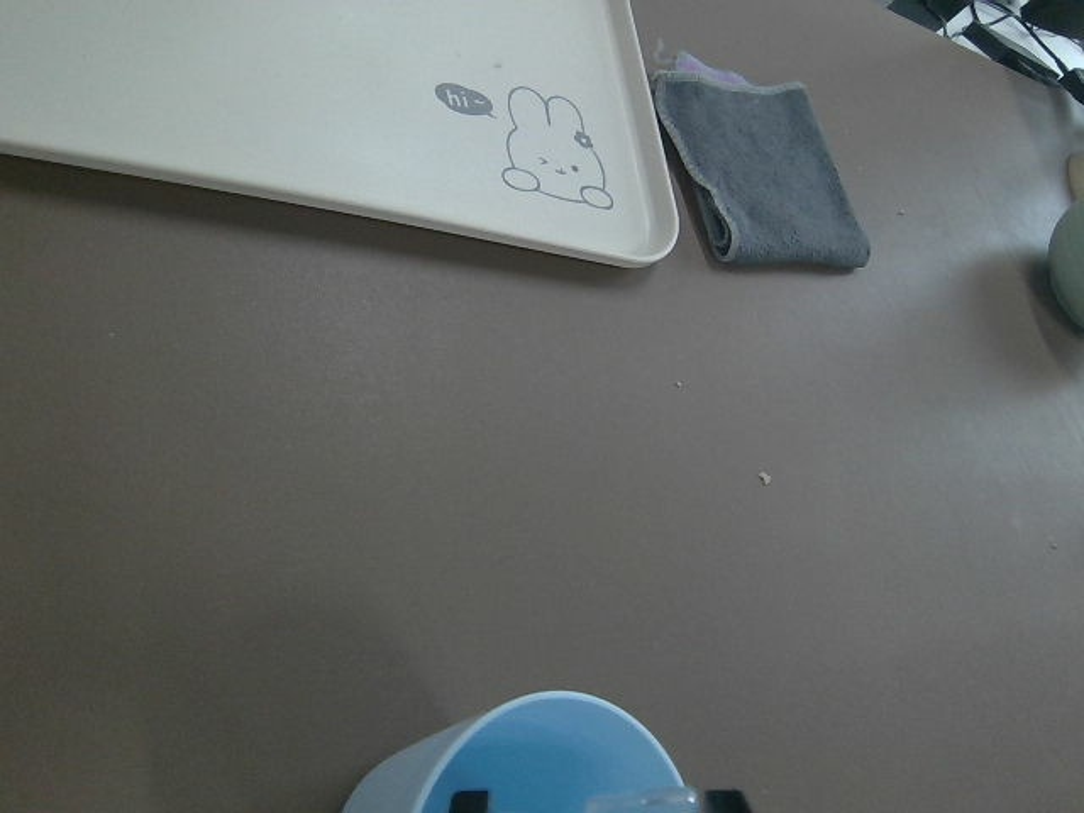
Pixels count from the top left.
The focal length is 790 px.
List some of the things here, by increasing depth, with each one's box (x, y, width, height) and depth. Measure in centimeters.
- light blue cup: [344, 691, 339, 122]; 21.1 cm
- white tray: [0, 0, 678, 266]; 36.9 cm
- gray cloth: [654, 71, 217, 198]; 43.7 cm

